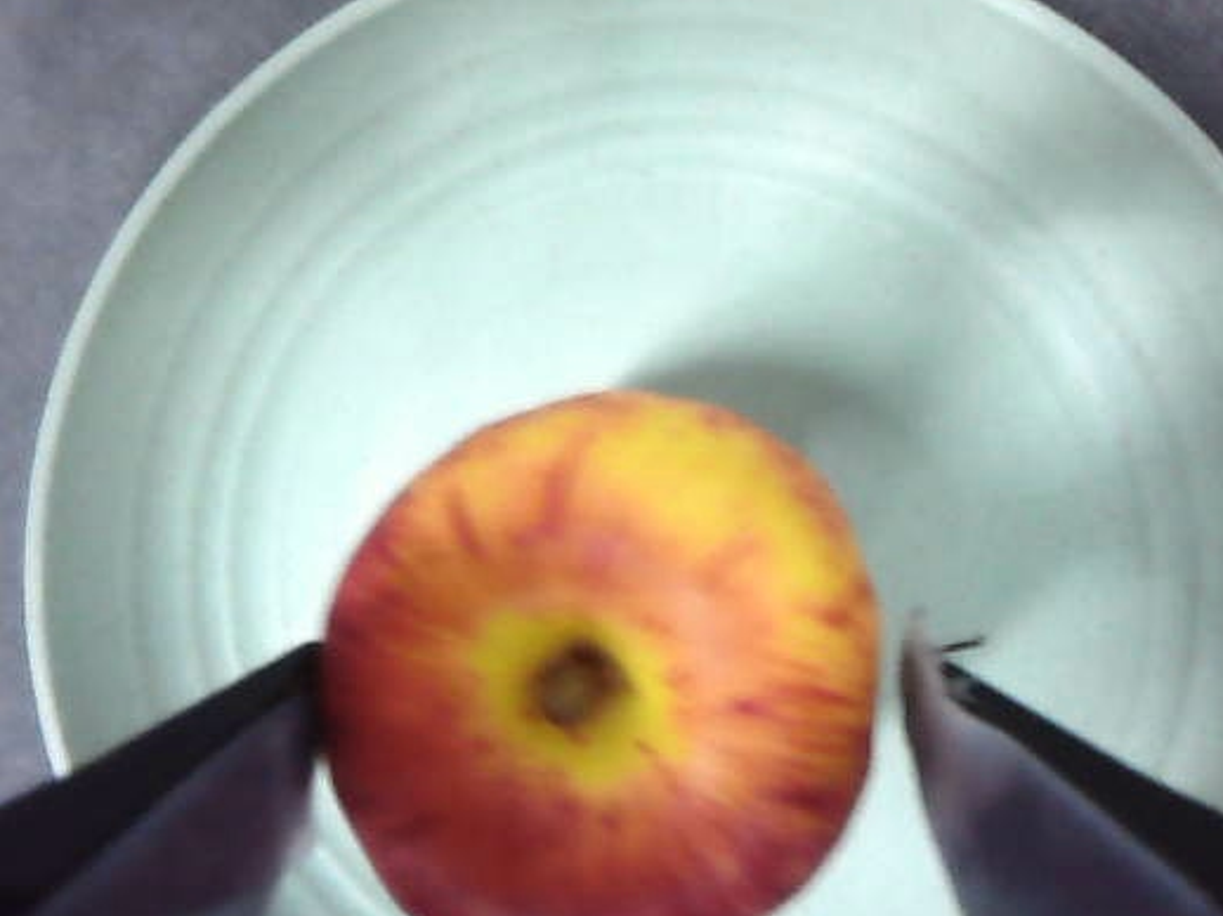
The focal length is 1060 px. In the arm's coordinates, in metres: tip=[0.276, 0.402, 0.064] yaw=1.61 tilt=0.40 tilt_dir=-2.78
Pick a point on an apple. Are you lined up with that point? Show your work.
Apple: pixel (603, 683)
Spot straight below the gripper: (619, 671)
Error right in the picture ≈ 0.001 m
Error up in the picture ≈ 0.002 m
Picture right, in the arm's axes = (cos(yaw), sin(yaw)) = (cos(1.61), sin(1.61)) = (-0.039, 0.999)
Picture up, in the arm's axes = (-sin(yaw), cos(yaw)) = (-0.999, -0.039)
Move = error right × picture right + error up × picture up = 0.001 × (-0.039, 0.999) + 0.002 × (-0.999, -0.039) = (-0.002, 0.001) m
New position = tip + move = (0.276, 0.402) + (-0.002, 0.001) = (0.274, 0.403) m
Length of the move = √((-0.002)² + 0.001²) = 0.002 m
Lined up (within 0.02 m)? 0.002 < 0.02, so yes
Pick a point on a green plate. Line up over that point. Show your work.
Green plate: pixel (556, 187)
Spot straight below the gripper: (619, 671)
Error right in the picture ≈ -0.017 m
Error up in the picture ≈ 0.073 m
Picture right, in the arm's axes = (cos(yaw), sin(yaw)) = (cos(1.61), sin(1.61)) = (-0.039, 0.999)
Picture up, in the arm's axes = (-sin(yaw), cos(yaw)) = (-0.999, -0.039)
Move = error right × picture right + error up × picture up = -0.017 × (-0.039, 0.999) + 0.073 × (-0.999, -0.039) = (-0.072, -0.020) m
New position = tip + move = (0.276, 0.402) + (-0.072, -0.020) = (0.204, 0.382) m
Length of the move = √((-0.072)² + (-0.020)²) = 0.075 m
Lined up before the move (within 0.02 m)? 0.075 ≥ 0.02, so no
